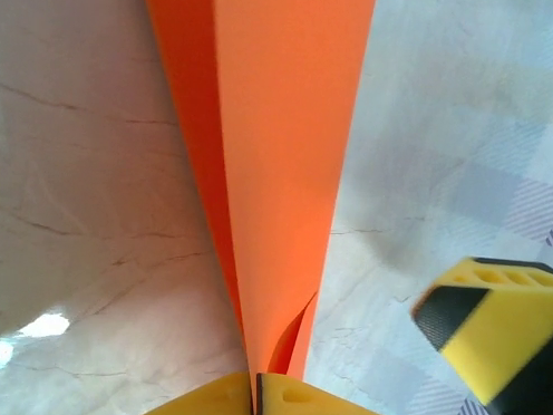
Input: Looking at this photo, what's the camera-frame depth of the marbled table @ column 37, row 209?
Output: 0.078 m.
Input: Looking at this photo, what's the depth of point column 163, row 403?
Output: 0.124 m.
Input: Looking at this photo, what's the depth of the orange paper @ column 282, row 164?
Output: 0.126 m.
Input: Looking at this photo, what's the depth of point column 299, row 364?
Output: 0.163 m.
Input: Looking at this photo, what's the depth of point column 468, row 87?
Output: 0.211 m.
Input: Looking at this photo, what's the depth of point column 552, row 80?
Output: 0.322 m.
